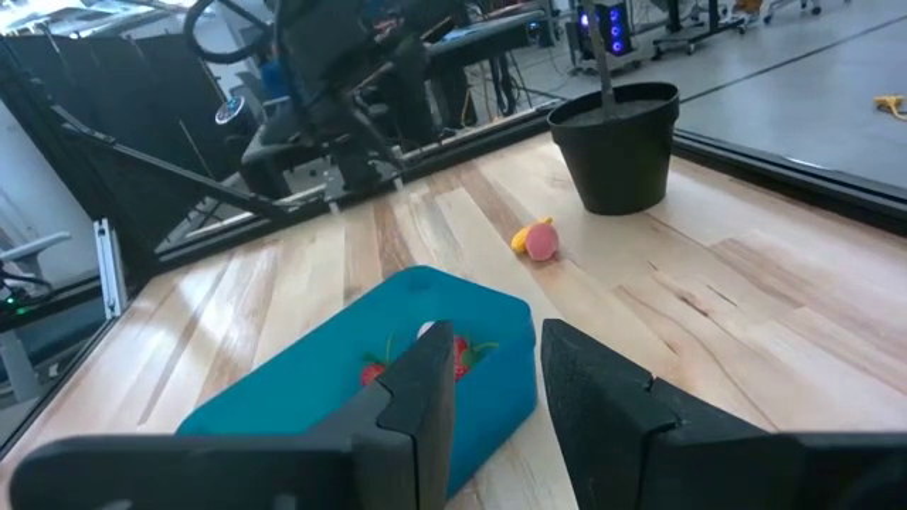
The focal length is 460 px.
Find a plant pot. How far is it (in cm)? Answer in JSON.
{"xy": [615, 149], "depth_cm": 40.9}
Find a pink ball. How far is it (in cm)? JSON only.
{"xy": [543, 241], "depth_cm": 41.8}
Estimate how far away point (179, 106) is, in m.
3.485
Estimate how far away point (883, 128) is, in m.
2.097
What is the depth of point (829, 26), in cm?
363.6
